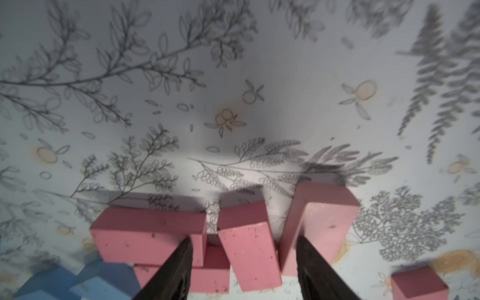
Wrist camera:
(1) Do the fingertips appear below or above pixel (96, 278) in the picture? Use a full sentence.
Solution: In the picture, the fingertips are above pixel (96, 278).
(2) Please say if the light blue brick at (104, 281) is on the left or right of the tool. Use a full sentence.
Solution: In the photo, the light blue brick at (104, 281) is found to the left of the gripper.
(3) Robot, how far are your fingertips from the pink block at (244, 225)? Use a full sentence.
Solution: Measured at the fingertips, my distance to the pink block at (244, 225) is 1.3 centimeters.
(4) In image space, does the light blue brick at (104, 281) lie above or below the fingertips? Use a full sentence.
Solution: In the camera image, the light blue brick at (104, 281) is below the fingertips.
